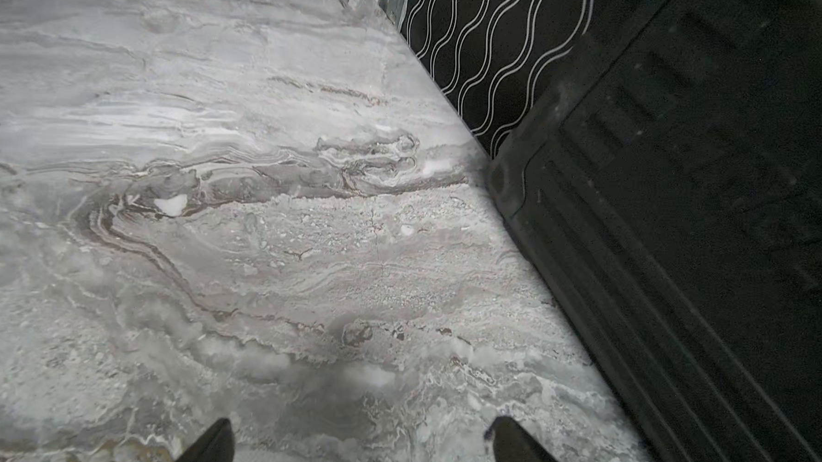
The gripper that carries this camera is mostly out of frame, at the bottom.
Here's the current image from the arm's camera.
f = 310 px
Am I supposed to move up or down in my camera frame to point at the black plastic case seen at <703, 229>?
Up.
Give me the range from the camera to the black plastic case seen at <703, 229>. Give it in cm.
15.0 centimetres.
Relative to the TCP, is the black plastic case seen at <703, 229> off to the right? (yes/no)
Yes.
